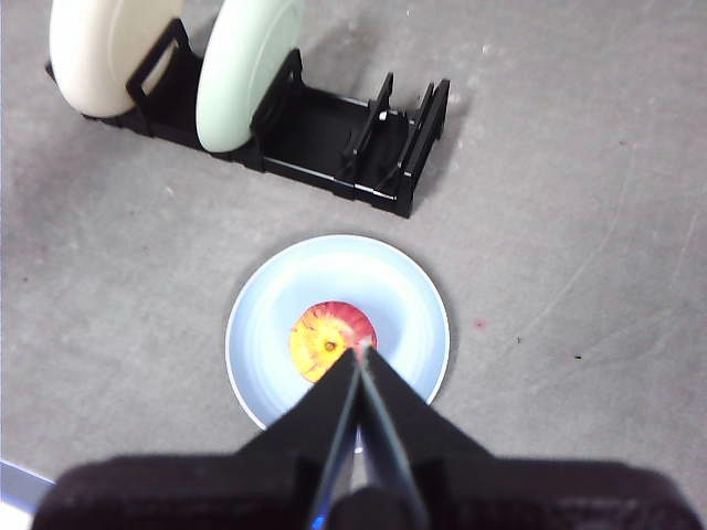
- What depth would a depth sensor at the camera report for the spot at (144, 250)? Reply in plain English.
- The depth of the spot at (144, 250) is 51.0 cm.
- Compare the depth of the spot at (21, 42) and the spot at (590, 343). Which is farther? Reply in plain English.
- Measured from the camera, the farther of the spot at (21, 42) and the spot at (590, 343) is the spot at (21, 42).
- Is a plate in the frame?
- yep
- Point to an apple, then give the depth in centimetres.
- (333, 337), 40.2 cm
